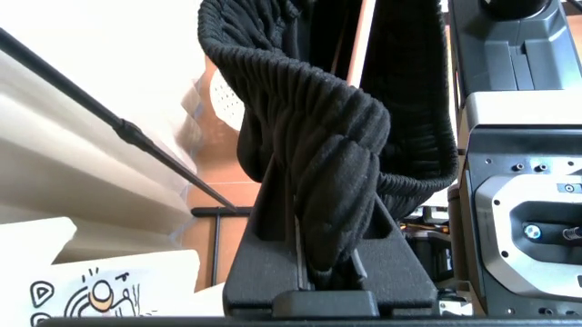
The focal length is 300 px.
(1) Is the distance from the camera to pixel (554, 40) greater than the distance to pixel (508, 232)?
Solution: Yes.
(2) Is the distance from the camera to pixel (77, 115) greater than the distance to pixel (506, 209)?
Solution: Yes.
(3) Is the distance from the camera to pixel (235, 193) greater than the distance to pixel (551, 212)?
Solution: Yes.
